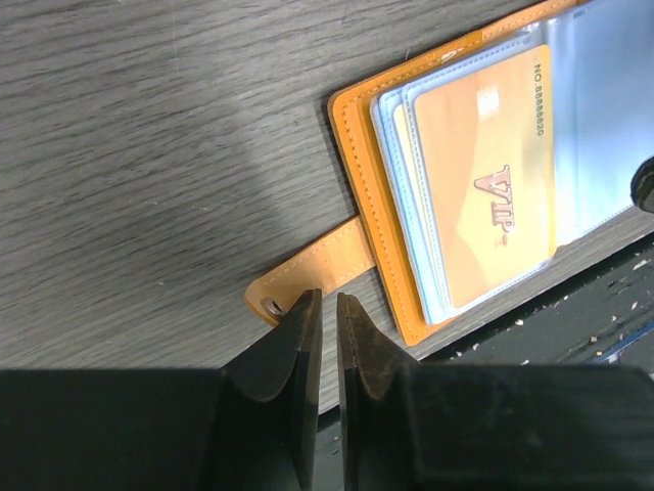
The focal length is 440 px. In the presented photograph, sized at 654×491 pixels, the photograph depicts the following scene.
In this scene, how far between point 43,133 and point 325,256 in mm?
87

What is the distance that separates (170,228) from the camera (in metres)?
0.13

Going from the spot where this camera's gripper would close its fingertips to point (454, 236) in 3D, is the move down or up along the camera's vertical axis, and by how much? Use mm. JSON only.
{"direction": "up", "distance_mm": 22}

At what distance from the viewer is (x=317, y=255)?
0.15 m

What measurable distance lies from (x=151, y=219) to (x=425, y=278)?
9.6 cm

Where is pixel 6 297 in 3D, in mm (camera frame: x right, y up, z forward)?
(-85, -14, 118)

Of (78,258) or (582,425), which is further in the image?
(78,258)

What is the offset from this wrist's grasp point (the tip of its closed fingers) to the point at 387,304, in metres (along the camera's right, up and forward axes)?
(0.024, -0.004, 0.024)

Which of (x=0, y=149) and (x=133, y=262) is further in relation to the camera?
(x=133, y=262)

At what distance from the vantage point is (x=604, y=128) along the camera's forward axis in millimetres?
175

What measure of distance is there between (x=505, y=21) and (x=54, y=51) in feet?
0.44

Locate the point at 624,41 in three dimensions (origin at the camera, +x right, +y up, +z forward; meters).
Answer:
(0.114, 0.078, 0.165)

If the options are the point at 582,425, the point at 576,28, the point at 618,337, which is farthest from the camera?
the point at 618,337

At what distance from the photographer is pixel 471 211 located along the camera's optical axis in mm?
158

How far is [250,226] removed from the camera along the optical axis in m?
0.14

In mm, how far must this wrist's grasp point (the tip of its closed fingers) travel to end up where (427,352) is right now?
70

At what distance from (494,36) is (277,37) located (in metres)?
0.07

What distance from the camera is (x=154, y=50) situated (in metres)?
0.11

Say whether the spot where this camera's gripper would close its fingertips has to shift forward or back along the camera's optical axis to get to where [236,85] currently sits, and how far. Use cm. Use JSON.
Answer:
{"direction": "back", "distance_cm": 2.8}

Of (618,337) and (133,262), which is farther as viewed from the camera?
(618,337)

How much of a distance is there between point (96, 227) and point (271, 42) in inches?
2.73

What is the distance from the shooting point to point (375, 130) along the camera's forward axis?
135 mm

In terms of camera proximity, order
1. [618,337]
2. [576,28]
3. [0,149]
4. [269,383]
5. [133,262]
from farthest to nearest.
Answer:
[618,337], [576,28], [133,262], [0,149], [269,383]

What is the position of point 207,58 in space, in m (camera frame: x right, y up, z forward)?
(-0.031, 0.049, 0.117)

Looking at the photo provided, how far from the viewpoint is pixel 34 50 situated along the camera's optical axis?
0.332ft

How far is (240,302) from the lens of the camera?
147 millimetres

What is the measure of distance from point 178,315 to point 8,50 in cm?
8.1
